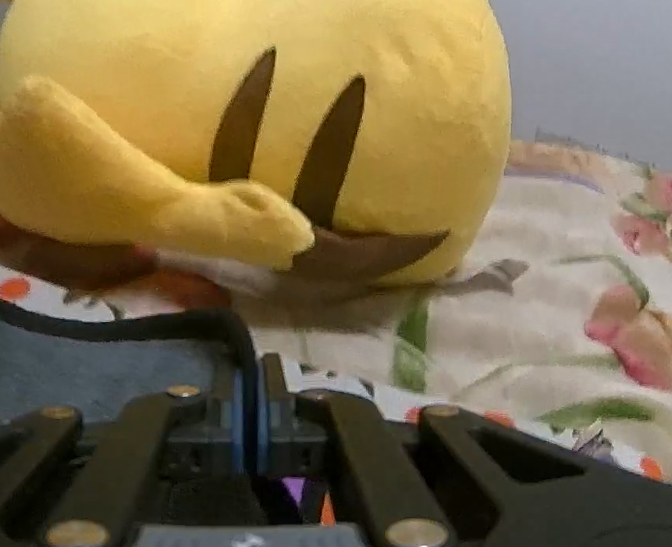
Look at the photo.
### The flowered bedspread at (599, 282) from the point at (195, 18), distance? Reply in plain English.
Looks like 38.4 centimetres.

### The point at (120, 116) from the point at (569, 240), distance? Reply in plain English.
Looks like 40.7 centimetres.

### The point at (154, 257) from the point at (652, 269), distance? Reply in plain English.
Looks like 45.1 centimetres.

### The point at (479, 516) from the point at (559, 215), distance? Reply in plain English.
Looks like 53.3 centimetres.

